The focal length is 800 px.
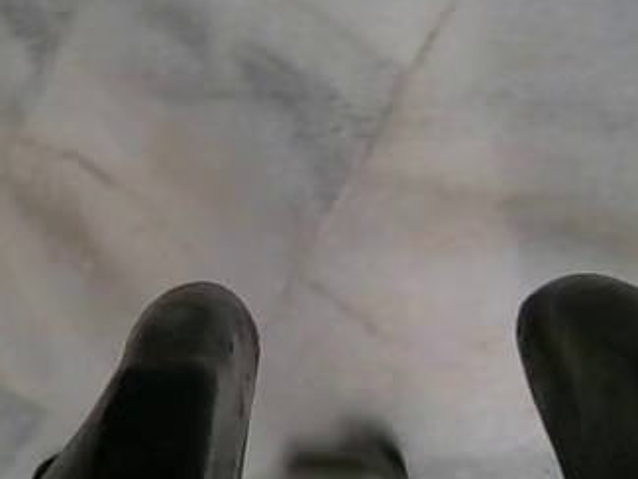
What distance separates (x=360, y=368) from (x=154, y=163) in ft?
0.78

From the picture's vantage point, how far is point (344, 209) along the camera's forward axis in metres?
0.63

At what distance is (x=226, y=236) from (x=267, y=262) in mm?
40

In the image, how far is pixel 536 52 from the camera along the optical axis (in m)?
0.63

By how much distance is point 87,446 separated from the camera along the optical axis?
65 millimetres

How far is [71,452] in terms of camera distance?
0.218 feet

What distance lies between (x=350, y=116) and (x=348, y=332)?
17.1cm

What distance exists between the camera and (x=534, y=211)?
2.025ft

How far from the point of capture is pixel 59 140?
0.66m

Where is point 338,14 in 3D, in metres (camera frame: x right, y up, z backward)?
(0.014, 0.179, -0.650)

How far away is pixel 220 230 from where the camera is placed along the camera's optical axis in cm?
63.7

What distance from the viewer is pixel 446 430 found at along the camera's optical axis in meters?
0.60

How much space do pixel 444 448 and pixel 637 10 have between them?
1.200 feet

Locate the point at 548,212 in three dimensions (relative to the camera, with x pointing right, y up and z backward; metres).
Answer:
(0.173, 0.019, -0.616)

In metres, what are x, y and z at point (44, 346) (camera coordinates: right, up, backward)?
(-0.230, -0.090, -0.642)

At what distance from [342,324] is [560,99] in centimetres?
24.1

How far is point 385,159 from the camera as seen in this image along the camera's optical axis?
0.63 metres

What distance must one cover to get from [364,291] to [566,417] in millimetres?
528
